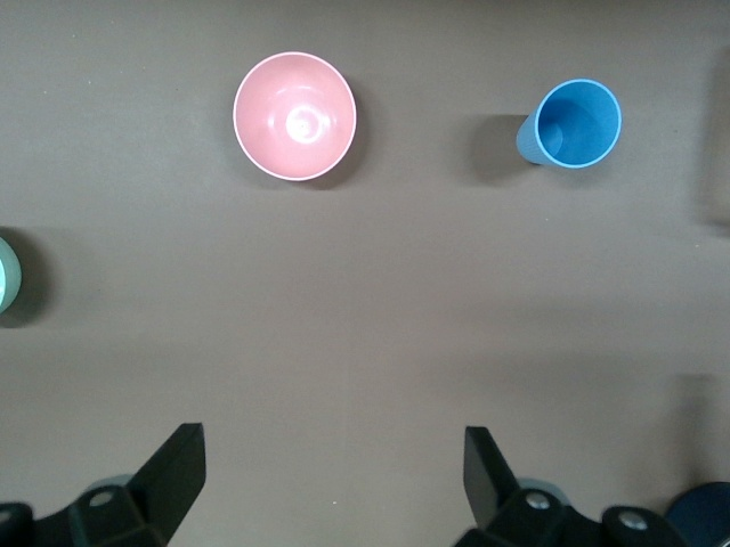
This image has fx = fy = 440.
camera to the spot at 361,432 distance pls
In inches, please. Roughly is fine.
Depth: 23 in.
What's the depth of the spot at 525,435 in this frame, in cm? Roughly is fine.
Depth: 58 cm.
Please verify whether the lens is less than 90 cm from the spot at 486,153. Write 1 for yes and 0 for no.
1
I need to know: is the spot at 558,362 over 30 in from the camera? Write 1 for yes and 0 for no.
0
